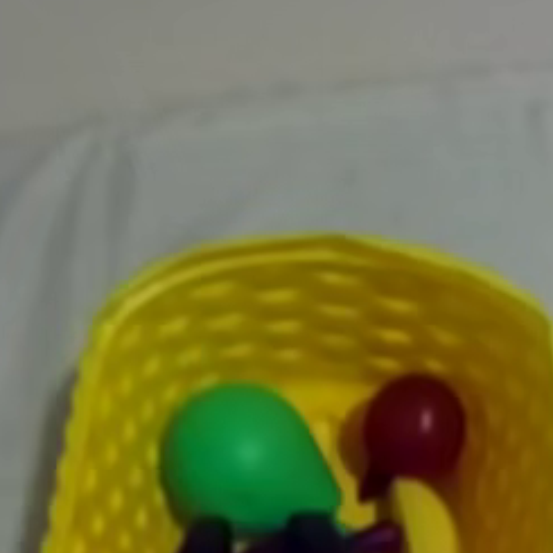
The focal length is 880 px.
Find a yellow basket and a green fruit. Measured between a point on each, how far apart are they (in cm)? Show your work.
Yellow basket: at (312, 314), depth: about 40.4 cm
Green fruit: at (244, 470), depth: about 37.5 cm
Difference in the image plane: about 7.5 cm
Depth difference = 40.4 - 37.5 = 2.9 cm
Total distance = sqrt(difference in the image plane^2 + depth difference^2) = sqrt(7.5^2 + 2.9^2) = 8.0 cm
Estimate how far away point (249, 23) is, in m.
0.50
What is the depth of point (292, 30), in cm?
50.9
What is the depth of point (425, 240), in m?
0.48
